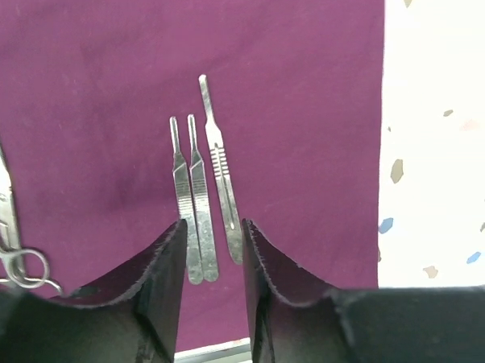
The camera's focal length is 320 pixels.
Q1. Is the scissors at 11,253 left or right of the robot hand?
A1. Left

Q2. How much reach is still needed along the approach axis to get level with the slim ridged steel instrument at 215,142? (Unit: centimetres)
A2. Around 7 centimeters

